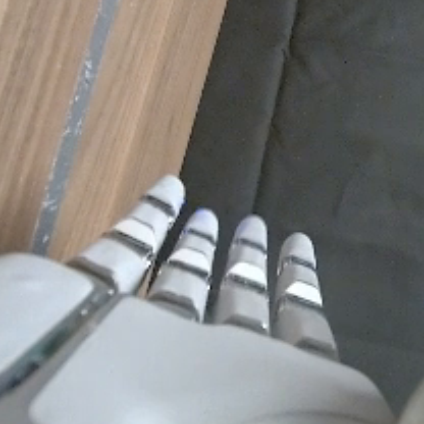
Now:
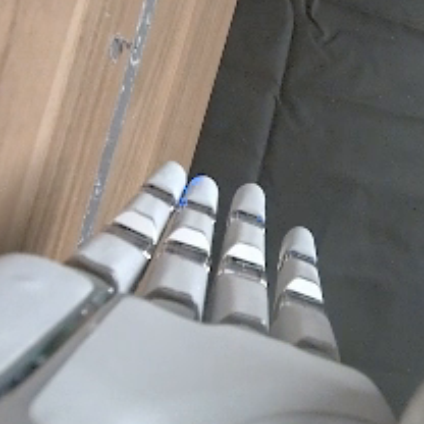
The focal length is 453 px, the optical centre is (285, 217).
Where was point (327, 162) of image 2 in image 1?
[341, 120]
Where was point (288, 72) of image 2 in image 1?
[297, 24]
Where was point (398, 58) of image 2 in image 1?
[415, 7]
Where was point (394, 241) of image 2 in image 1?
[418, 205]
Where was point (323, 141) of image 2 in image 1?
[336, 98]
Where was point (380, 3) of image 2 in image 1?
out of view
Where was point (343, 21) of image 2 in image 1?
out of view
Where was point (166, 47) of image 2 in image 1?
out of view
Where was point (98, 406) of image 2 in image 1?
on the gripper
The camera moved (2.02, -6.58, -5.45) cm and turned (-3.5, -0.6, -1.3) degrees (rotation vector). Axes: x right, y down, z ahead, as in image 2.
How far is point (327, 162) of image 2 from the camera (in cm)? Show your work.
Match in image 1: (341, 120)
Lens distortion: small, but non-square pixels can throw off triangulation
Depth by eye ≈ 54.6 cm
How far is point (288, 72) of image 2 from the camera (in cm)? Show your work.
Match in image 1: (297, 24)
Lens distortion: small, but non-square pixels can throw off triangulation
Depth by eye ≈ 54.0 cm
